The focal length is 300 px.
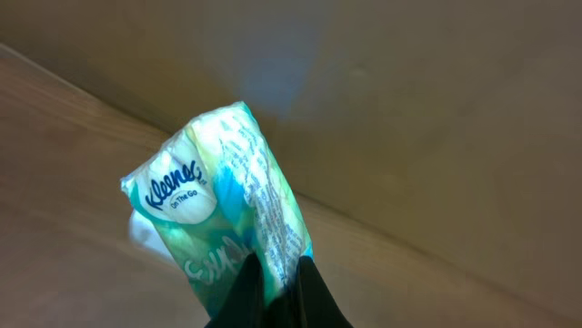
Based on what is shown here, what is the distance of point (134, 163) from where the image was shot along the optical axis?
39.0 cm

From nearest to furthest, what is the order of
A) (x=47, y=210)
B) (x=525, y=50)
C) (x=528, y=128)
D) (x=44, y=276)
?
(x=525, y=50), (x=528, y=128), (x=44, y=276), (x=47, y=210)

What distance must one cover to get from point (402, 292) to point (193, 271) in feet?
1.26

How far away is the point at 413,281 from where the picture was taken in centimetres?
41.2

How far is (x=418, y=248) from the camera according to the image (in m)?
0.44

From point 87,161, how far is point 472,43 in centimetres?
43.3

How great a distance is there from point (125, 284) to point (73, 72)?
1.063 ft

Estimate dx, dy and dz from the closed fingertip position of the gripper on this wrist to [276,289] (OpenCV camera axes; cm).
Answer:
(-0.3, -0.1, -1.5)

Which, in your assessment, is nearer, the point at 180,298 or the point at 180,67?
the point at 180,298

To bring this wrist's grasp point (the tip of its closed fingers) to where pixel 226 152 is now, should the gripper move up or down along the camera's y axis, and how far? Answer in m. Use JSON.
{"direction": "up", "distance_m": 0.038}

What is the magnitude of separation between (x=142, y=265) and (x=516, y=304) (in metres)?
0.53

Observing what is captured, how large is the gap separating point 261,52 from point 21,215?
1.047ft

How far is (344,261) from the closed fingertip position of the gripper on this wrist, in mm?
328

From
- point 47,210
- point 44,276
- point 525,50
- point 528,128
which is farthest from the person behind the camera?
point 47,210

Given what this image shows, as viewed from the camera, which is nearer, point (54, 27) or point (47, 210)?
point (47, 210)

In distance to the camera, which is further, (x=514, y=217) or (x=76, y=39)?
(x=76, y=39)

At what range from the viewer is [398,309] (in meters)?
0.39

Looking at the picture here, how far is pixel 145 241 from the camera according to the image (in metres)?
0.34

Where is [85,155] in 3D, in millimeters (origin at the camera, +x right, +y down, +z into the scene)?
(-262, -9, 377)

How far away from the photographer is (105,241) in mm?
333

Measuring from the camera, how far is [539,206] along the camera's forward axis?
323mm

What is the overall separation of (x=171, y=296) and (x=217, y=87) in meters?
0.24

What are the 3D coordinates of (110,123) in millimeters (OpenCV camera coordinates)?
(-249, -55, 410)

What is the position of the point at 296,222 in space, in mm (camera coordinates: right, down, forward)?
(2, 19, 94)

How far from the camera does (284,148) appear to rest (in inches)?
15.64

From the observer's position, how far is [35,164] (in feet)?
1.17

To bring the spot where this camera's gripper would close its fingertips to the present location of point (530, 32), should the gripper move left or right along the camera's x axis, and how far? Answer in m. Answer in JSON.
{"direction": "right", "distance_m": 0.168}
